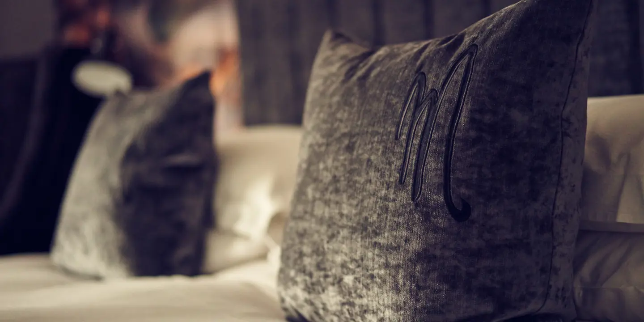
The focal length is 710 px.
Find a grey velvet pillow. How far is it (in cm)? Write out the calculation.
Pixel: (141, 187)
Edge pixels: (101, 276), (201, 74)
Size in pixels = √((201 − 101)² + (276 − 74)²) = 225 px
Real size ≈ 46.1 cm
Depth = focal length × real size / size in pixels = 710 × 46.1 / 225 = 145.5 cm
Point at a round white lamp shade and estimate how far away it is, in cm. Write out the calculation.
Pixel: (101, 78)
Edge pixels: (72, 74), (131, 81)
Size in pixels = √((131 − 72)² + (81 − 74)²) = 59 px
Real size ≈ 17.3 cm
Depth = focal length × real size / size in pixels = 710 × 17.3 / 59 = 208.2 cm
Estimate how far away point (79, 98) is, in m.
2.160
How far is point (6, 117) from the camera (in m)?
2.088
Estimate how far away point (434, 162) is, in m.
0.960
